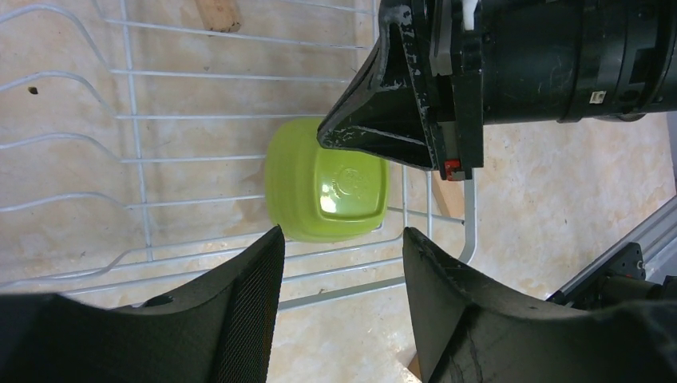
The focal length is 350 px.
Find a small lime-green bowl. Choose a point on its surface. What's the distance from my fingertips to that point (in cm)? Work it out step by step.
Where the fingertips would meet: at (344, 236), depth: about 14.9 cm
Small lime-green bowl: at (319, 195), depth: about 23.5 cm
Ahead = object depth - fingertip depth = 23.5 - 14.9 = 8.6 cm
Right of the fingertips: about -1.7 cm
Down from the fingertips: about -1.6 cm
Straight-line distance = sqrt(ahead^2 + right^2 + down^2) = sqrt(8.6^2 + (-1.7)^2 + (-1.6)^2) = 8.9 cm
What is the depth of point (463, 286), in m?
0.084
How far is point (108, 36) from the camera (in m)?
0.242
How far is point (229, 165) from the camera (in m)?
0.282
